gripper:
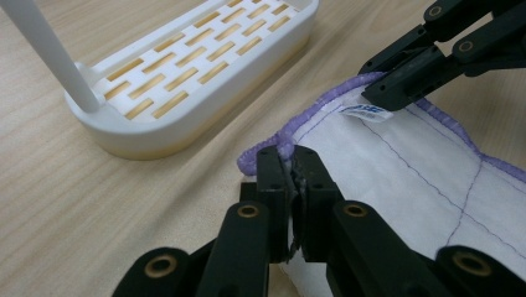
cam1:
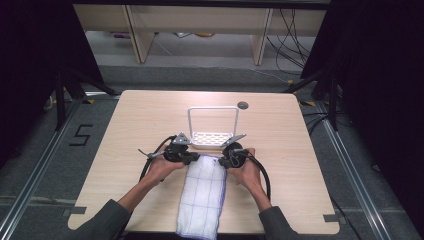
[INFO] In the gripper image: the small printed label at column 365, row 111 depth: 5 inches
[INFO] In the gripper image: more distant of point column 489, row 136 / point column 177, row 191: point column 489, row 136
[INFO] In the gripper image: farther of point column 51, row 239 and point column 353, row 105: point column 353, row 105
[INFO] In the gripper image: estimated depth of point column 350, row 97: 6 inches
